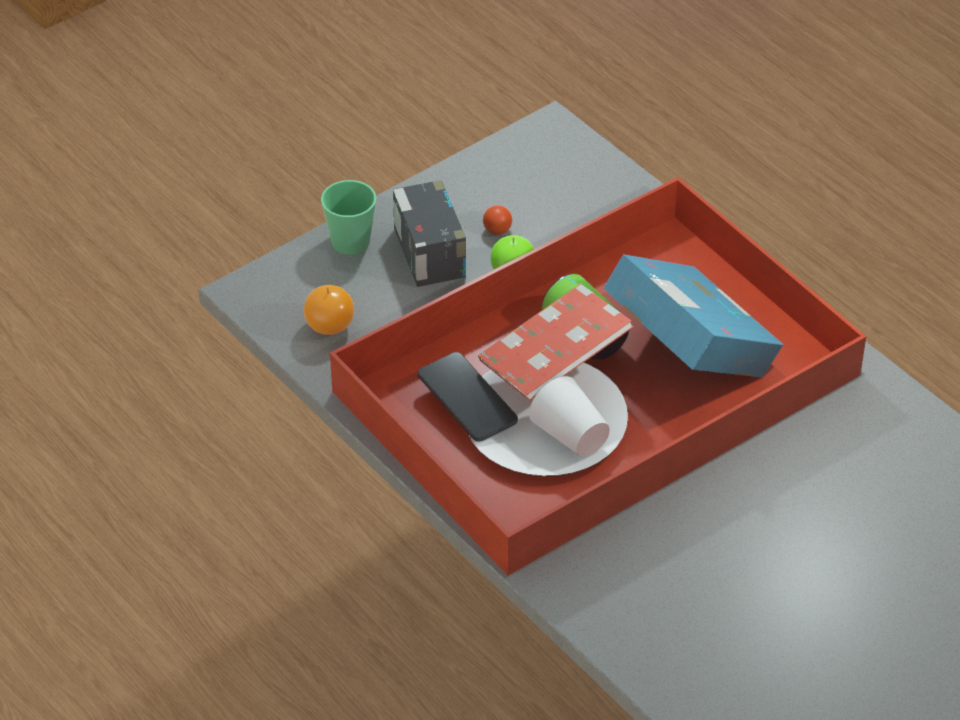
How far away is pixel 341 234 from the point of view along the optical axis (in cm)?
361.9

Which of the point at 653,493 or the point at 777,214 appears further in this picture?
the point at 777,214

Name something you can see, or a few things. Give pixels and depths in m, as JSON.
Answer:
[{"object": "cup", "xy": [349, 215], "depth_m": 3.673}, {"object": "box", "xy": [692, 317], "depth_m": 3.361}]

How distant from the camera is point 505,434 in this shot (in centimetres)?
339.9

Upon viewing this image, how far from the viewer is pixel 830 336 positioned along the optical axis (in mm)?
3496

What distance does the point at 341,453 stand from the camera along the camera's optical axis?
14.075 ft

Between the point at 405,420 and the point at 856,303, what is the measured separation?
137.0cm

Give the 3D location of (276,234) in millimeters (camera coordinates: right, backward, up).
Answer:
(-372, -4668, 230)

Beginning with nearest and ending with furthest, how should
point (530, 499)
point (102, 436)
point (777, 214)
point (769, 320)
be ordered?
1. point (530, 499)
2. point (769, 320)
3. point (102, 436)
4. point (777, 214)

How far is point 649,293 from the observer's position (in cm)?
341.0

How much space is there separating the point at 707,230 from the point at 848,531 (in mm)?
560

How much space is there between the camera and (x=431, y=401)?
3447 millimetres

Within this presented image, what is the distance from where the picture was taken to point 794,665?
3.138 m

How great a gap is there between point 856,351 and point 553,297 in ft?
1.370

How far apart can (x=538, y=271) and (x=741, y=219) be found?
119.4cm

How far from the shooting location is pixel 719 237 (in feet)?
11.894

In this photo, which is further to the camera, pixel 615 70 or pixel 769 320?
pixel 615 70

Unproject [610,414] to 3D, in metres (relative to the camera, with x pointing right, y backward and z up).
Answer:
(0.175, -3.414, -0.073)
